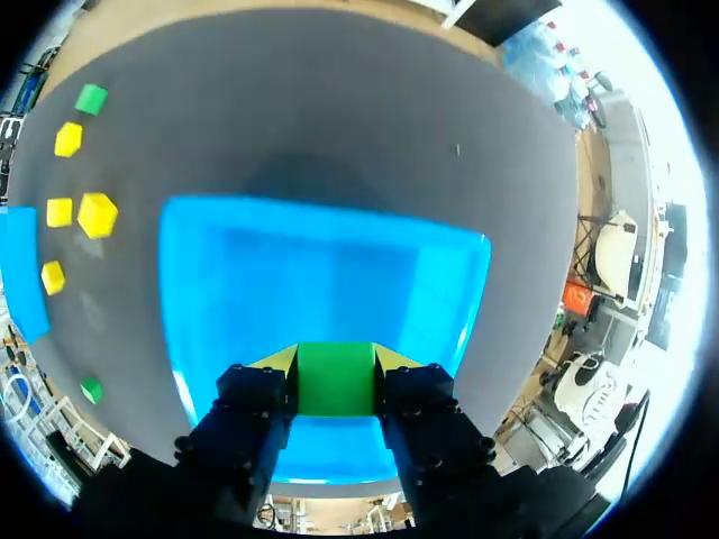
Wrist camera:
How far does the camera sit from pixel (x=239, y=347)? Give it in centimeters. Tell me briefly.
About 17.6cm.

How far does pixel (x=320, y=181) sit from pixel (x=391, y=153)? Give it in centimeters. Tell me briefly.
Approximately 5.8cm.

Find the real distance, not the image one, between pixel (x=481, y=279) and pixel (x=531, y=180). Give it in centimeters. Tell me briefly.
Best guess: 16.7cm.

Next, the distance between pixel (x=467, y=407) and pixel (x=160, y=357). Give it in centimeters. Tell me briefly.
Approximately 36.7cm.

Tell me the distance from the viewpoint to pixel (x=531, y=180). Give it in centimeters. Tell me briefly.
18.0cm.

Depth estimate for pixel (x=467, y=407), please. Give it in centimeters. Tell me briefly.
Roughly 23.4cm.

